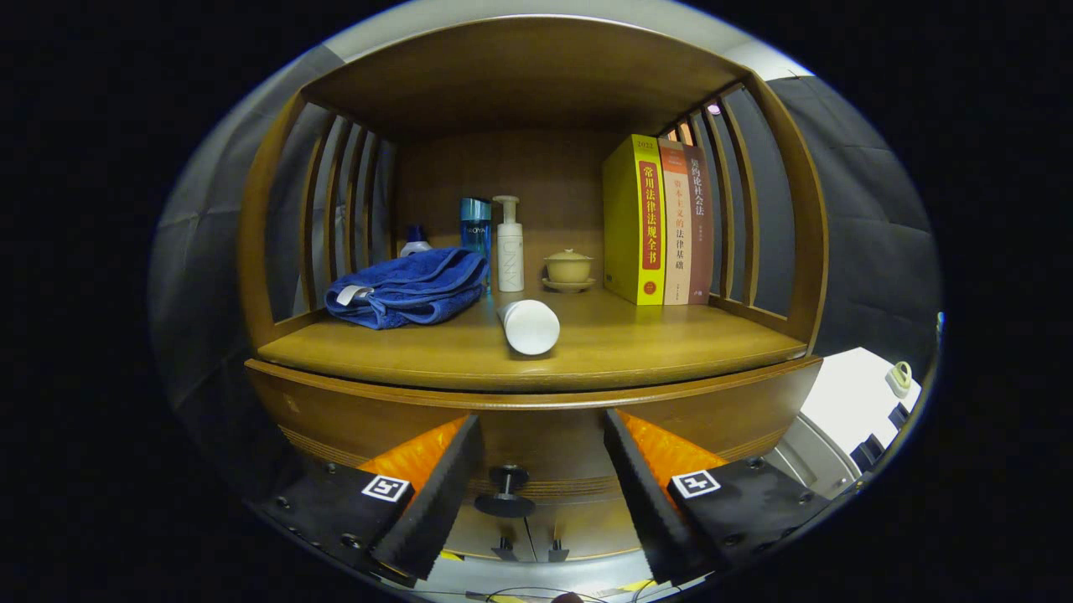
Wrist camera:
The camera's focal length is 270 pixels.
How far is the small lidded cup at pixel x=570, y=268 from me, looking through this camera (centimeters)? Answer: 42.0
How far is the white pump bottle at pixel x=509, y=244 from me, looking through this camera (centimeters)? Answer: 44.2
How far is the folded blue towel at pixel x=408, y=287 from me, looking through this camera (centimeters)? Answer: 25.6
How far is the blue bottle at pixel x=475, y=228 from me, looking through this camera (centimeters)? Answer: 41.4
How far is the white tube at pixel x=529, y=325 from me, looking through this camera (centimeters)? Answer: 17.8
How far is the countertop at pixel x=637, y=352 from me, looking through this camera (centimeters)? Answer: 18.7
